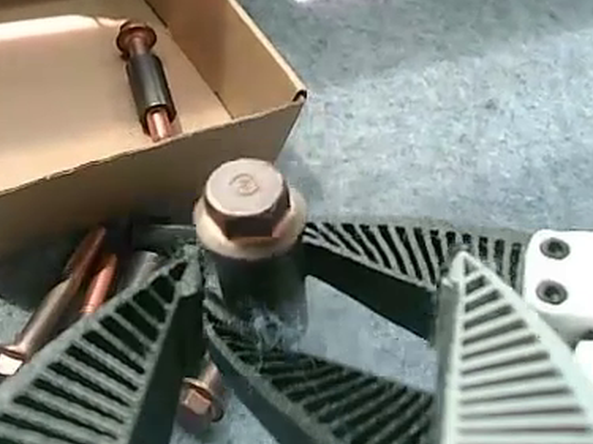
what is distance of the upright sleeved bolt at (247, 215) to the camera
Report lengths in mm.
123 mm.
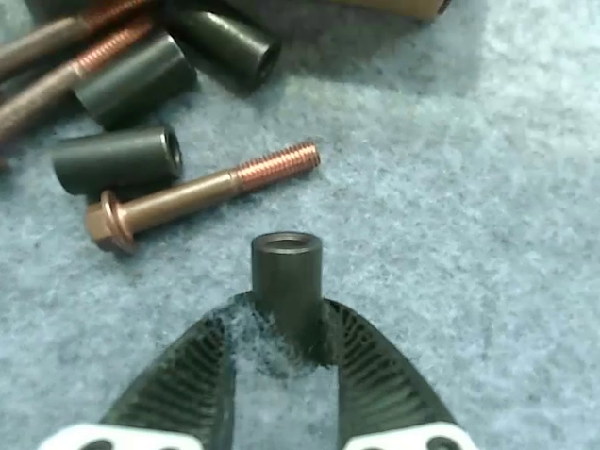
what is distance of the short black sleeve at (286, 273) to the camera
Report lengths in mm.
102 mm.
